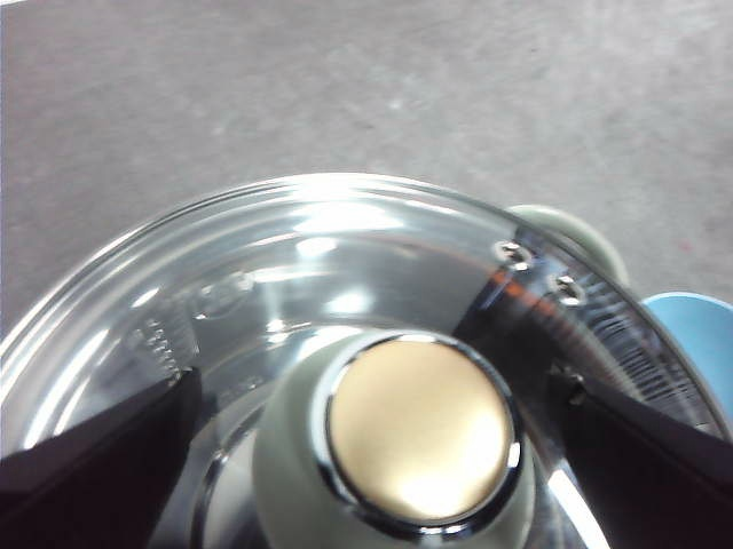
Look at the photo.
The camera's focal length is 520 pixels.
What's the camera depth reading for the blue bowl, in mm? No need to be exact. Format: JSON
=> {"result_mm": 312}
